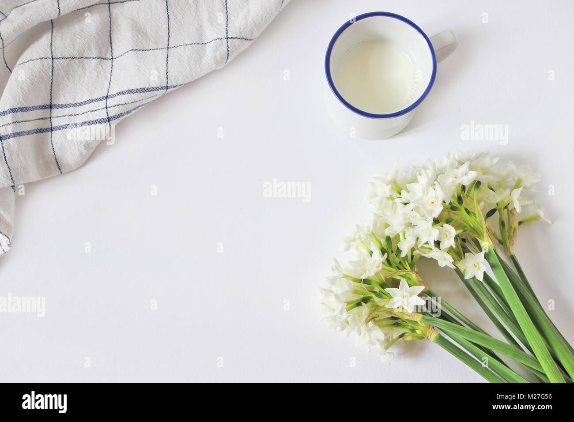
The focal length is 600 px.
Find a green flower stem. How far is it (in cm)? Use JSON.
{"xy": [524, 318], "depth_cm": 42.6}
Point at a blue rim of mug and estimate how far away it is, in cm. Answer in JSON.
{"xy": [355, 108], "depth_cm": 46.6}
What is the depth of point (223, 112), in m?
0.524
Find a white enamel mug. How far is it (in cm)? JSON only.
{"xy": [406, 42], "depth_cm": 48.6}
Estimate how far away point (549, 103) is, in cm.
51.2
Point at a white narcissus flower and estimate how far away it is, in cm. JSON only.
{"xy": [405, 296], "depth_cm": 42.3}
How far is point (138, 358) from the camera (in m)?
0.491
